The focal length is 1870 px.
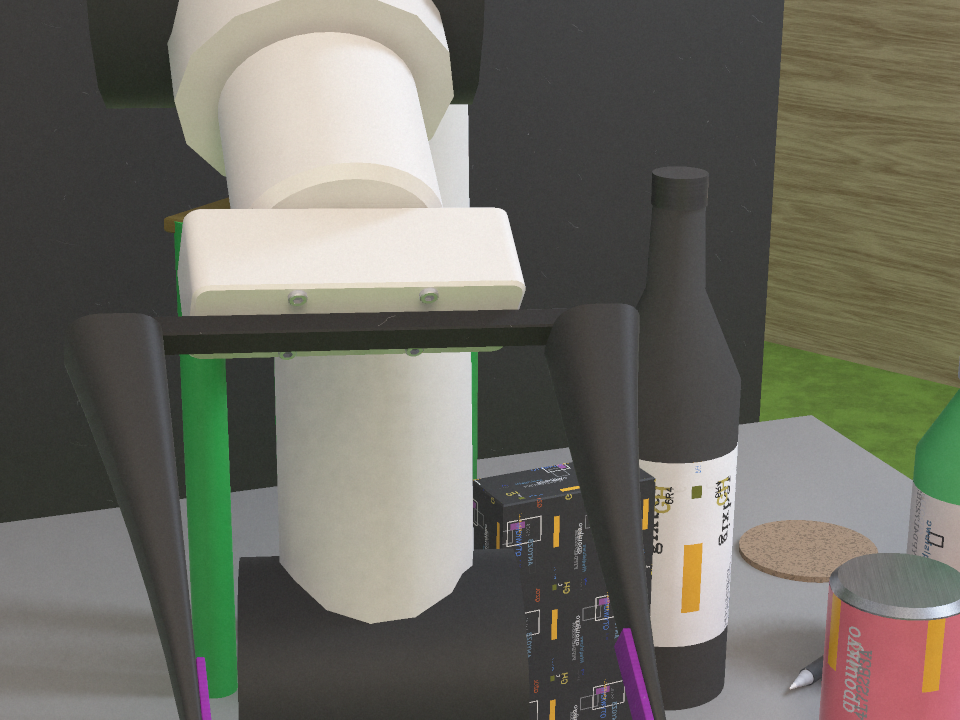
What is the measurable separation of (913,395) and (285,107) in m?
3.813

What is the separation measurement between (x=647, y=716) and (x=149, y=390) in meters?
0.139

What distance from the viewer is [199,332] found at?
46.7 cm

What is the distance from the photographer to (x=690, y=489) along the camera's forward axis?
3.323 feet

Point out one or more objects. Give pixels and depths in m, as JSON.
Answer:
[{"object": "coaster", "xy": [802, 549], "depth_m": 1.254}]

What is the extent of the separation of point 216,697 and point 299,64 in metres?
0.634

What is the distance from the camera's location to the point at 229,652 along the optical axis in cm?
106.0

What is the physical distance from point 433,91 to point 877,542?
2.675 ft

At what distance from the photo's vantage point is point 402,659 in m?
0.724

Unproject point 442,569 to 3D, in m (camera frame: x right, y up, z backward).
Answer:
(-0.015, -0.082, -0.737)

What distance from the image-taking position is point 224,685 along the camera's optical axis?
1.064 m

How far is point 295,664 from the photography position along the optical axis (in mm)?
720

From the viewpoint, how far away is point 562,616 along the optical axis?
93.4 cm

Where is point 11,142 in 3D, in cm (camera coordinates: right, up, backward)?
(-33.1, 15.4, -132.1)

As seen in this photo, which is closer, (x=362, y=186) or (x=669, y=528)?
(x=362, y=186)

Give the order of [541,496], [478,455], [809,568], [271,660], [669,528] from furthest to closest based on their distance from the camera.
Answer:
[478,455] → [809,568] → [669,528] → [541,496] → [271,660]

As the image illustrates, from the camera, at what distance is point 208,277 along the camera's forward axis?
46.5 cm

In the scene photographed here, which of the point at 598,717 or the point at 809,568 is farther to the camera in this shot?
the point at 809,568
